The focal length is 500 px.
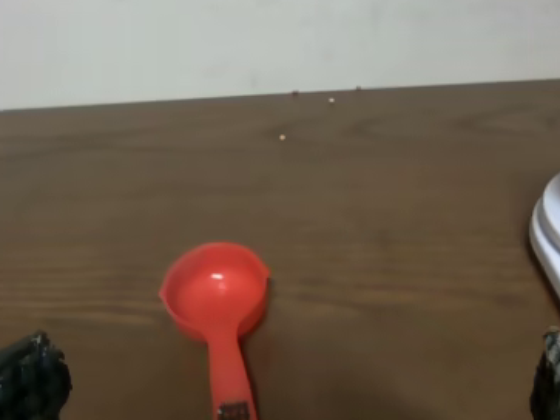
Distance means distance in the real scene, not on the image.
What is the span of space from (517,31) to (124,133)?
17.96 inches

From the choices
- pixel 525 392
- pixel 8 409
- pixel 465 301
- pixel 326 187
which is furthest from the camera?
pixel 326 187

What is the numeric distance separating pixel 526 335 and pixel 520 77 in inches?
15.68

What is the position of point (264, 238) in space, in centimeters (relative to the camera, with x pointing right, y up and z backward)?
(-1.1, -2.2, -38.8)

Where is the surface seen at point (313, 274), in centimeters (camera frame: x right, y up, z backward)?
(2.4, -4.5, -35.2)

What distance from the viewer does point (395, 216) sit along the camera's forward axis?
1.300ft

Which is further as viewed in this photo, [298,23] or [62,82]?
[62,82]

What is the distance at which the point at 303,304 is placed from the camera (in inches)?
13.02

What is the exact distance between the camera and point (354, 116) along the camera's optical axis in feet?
1.78

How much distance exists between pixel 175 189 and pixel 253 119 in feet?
0.47

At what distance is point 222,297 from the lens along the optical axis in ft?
1.08

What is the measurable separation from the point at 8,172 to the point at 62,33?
0.582ft

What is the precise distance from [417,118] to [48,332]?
39.8cm

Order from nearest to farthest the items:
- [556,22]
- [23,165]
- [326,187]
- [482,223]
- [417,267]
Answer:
[417,267] < [482,223] < [326,187] < [23,165] < [556,22]

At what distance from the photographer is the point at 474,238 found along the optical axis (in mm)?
368

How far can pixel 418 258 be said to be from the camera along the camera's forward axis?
35.5 centimetres

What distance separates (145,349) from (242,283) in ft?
0.23

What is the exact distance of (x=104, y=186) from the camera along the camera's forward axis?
0.47 metres

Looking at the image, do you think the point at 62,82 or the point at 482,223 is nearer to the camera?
the point at 482,223

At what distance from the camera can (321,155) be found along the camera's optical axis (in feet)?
1.57

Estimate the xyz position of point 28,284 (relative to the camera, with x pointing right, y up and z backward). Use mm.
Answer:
(-179, -53, -367)

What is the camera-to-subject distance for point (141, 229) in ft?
1.35

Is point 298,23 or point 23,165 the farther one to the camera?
point 298,23
